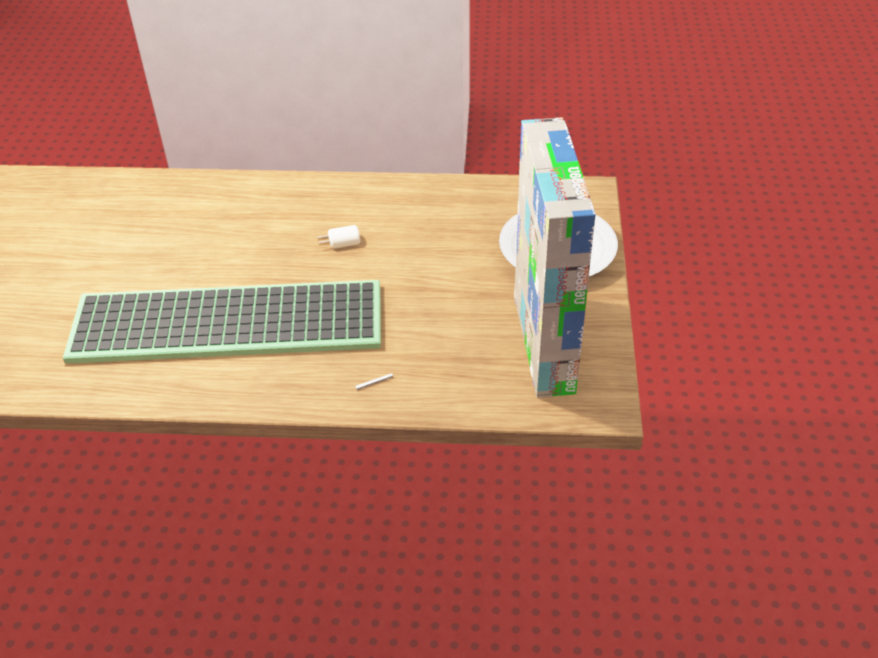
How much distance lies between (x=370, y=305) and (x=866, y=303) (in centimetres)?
162.0

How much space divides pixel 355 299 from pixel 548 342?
32.3cm

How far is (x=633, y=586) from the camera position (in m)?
2.029

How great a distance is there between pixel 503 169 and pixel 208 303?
168.1cm

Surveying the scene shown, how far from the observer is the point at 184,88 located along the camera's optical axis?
2823 millimetres

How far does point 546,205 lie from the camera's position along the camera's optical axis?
1158 mm

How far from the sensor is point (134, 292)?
4.913ft

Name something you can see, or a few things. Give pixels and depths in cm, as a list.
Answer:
- charger [341, 237]: 156.3 cm

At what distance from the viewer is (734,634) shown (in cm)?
195.2

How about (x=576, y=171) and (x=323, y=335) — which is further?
(x=323, y=335)

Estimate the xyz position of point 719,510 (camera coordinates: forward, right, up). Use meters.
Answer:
(2.152, 0.586, -0.379)

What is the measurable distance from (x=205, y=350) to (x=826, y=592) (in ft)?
4.339

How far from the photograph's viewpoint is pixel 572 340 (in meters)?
1.284

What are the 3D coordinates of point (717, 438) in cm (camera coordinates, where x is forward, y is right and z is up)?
(228.8, 61.8, -24.3)

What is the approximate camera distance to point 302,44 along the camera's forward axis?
2.708 m

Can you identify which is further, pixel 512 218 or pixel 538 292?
pixel 512 218

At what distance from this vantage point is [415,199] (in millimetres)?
1662

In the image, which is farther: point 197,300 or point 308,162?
point 308,162
